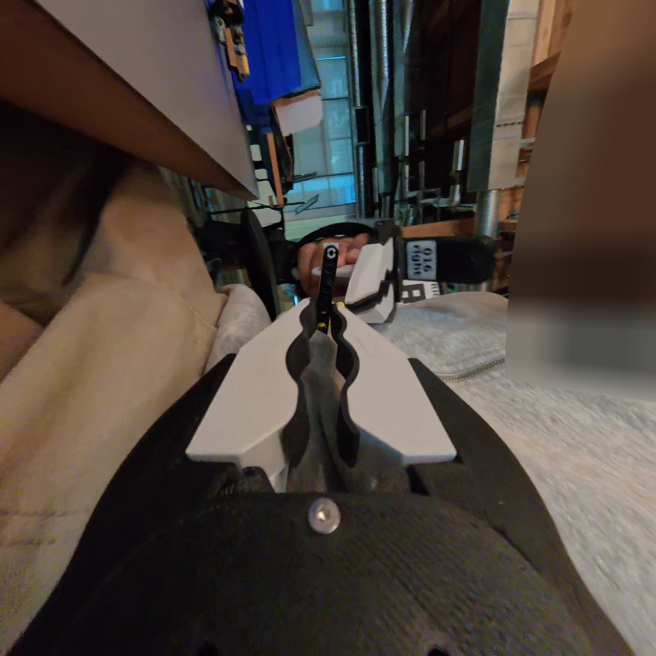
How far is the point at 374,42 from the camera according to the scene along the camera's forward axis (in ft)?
14.474

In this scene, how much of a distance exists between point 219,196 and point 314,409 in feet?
12.592

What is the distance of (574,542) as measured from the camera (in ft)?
0.367

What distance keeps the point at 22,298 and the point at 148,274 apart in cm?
4.7

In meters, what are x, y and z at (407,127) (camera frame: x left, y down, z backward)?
(-1.190, -3.014, -4.140)

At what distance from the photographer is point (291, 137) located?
1612 millimetres

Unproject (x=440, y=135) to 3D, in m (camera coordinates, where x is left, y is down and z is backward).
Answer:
(-1.548, -2.643, -3.785)

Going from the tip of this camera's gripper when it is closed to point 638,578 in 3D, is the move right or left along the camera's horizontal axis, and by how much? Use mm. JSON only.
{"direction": "right", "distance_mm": 114}

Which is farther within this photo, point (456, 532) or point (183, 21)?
point (183, 21)

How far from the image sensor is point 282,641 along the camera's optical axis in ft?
0.123

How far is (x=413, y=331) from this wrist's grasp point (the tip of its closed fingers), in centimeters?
13.8

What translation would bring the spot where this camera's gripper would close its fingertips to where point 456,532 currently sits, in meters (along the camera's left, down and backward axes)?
(-0.022, 0.050, 0.105)

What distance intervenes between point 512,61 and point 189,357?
10.619 ft

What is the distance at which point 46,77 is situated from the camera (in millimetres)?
60

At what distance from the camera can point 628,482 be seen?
132 millimetres

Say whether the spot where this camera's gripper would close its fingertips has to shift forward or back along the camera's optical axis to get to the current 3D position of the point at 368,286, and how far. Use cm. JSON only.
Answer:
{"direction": "forward", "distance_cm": 2.3}

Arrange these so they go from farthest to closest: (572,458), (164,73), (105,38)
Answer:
(572,458) → (164,73) → (105,38)

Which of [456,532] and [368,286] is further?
[368,286]

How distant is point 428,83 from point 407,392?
5.454 metres

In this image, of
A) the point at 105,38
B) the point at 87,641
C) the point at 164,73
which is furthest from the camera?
the point at 164,73

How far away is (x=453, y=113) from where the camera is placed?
3.550 m

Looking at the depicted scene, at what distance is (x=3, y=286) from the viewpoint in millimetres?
110

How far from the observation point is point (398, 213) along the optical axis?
15.359 ft

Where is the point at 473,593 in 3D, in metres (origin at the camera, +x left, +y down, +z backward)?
(-0.022, 0.040, -0.042)

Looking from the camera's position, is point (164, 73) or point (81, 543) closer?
point (81, 543)

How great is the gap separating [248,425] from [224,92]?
348 millimetres

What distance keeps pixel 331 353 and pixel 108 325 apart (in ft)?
0.351
